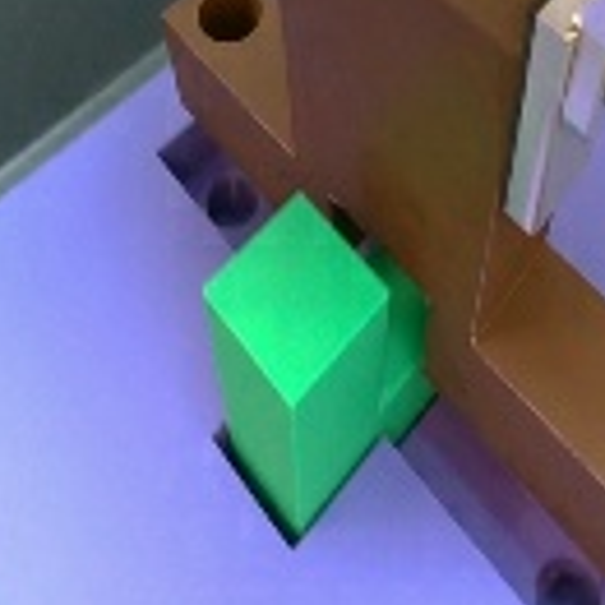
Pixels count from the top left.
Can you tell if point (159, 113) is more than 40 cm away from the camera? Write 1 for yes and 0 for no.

0

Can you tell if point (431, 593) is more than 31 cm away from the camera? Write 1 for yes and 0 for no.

0

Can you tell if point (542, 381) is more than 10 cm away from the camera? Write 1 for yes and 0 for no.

1

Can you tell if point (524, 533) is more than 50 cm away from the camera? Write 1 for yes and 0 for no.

0

